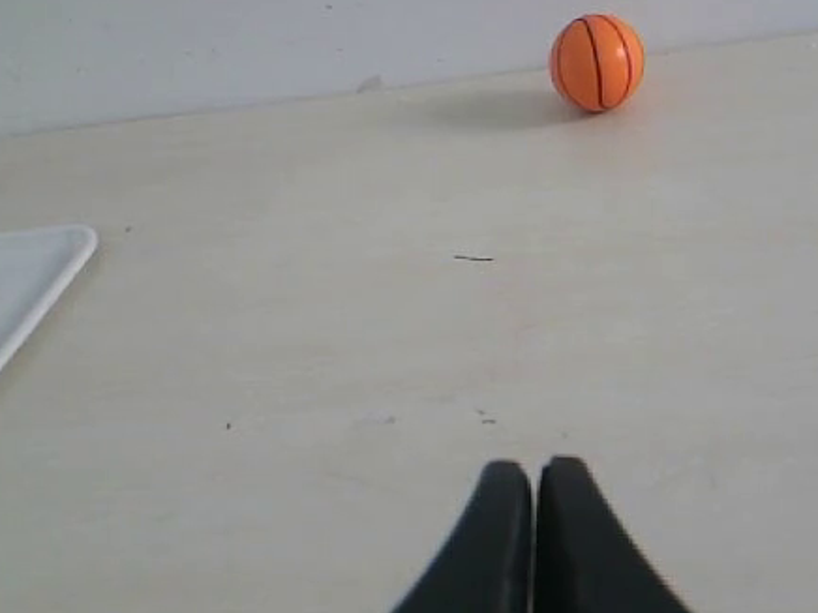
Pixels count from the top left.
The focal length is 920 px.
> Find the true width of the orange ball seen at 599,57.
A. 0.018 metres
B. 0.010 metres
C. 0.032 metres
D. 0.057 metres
D
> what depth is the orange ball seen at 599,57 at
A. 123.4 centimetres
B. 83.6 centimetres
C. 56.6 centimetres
C
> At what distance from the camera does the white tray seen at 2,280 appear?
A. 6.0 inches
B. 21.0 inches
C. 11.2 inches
B
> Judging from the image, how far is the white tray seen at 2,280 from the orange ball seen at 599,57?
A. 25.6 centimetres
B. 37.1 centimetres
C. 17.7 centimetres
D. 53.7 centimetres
B
